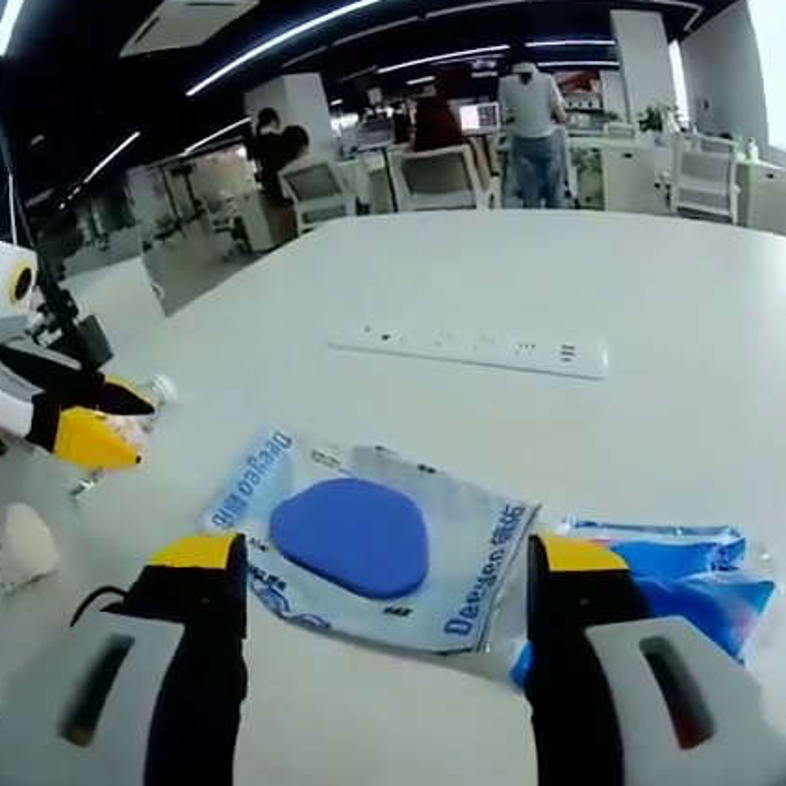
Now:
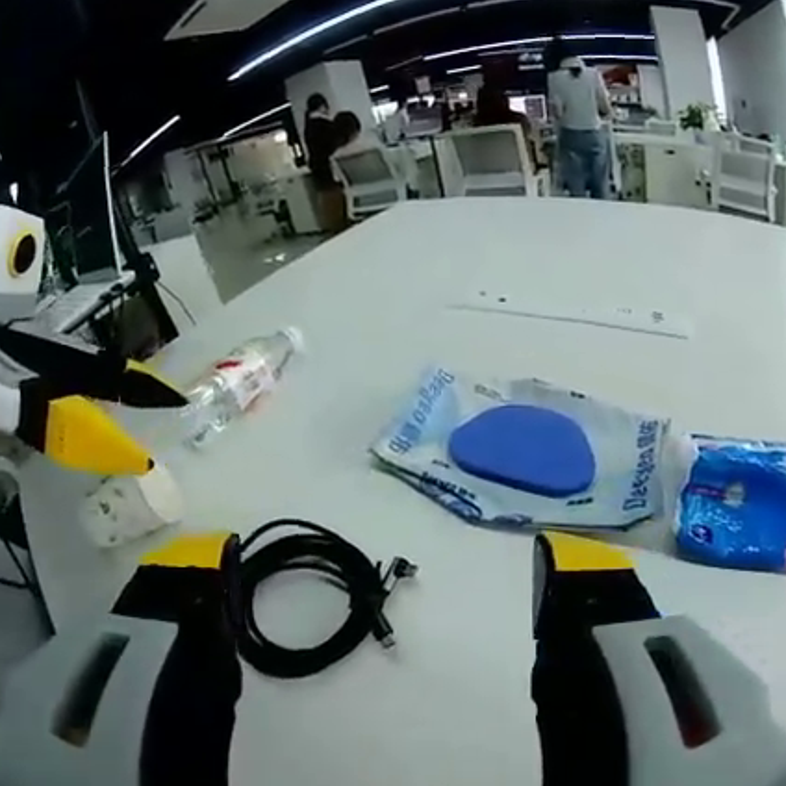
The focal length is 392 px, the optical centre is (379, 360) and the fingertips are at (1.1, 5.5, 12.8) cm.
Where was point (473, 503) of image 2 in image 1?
[281, 594]
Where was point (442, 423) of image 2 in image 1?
[271, 495]
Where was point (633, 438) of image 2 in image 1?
[488, 529]
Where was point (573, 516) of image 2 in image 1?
[385, 628]
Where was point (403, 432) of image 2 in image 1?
[227, 505]
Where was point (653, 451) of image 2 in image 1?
[504, 553]
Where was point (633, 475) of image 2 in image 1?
[471, 584]
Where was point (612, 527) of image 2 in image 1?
[429, 652]
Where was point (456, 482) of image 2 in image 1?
[267, 569]
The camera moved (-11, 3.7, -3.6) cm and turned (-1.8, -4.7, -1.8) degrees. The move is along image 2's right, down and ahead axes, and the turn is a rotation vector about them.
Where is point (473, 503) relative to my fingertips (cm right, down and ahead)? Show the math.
Same point in image 1: (281, 594)
Lens distortion: too large to triangulate
Depth by eye ≈ 24.5 cm
Right of the camera ≈ 6.3 cm
Down from the camera ≈ 9.6 cm
Offset = (right, down, depth) − fingertips = (6.3, 9.6, 24.5) − (1.1, 5.5, 12.8) = (5.2, 4.1, 11.7) cm
Between the fingers? no
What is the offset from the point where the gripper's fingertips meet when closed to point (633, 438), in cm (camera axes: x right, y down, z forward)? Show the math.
Same point in image 1: (488, 529)
Lens distortion: too large to triangulate
Depth by eye ≈ 24.3 cm
Right of the camera ≈ 18.9 cm
Down from the camera ≈ 5.8 cm
Offset = (right, down, depth) − fingertips = (18.9, 5.8, 24.3) − (1.1, 5.5, 12.8) = (17.8, 0.3, 11.5) cm
Between the fingers? no
